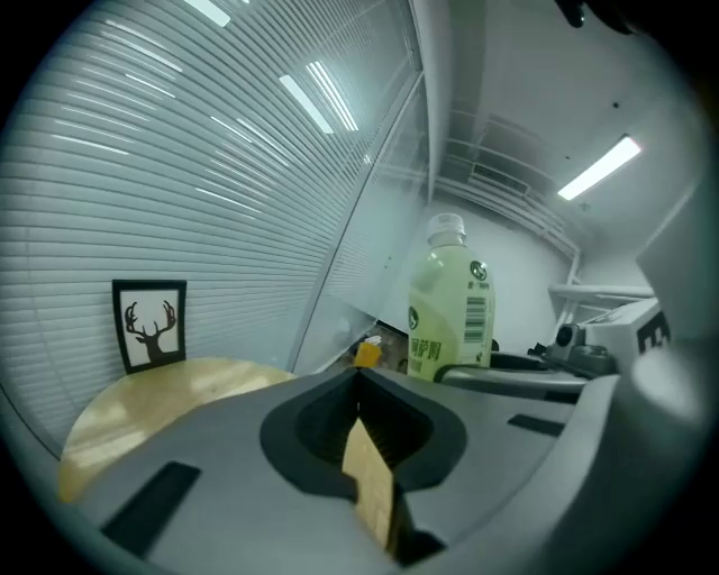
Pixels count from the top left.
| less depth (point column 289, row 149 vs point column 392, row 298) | Point column 289, row 149. |
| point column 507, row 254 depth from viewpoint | 2.36 metres. |
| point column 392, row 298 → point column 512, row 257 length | 2.28 metres. |
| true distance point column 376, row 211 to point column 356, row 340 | 1.70 metres. |
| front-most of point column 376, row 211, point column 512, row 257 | Point column 376, row 211. |
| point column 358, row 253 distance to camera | 1.04 metres. |
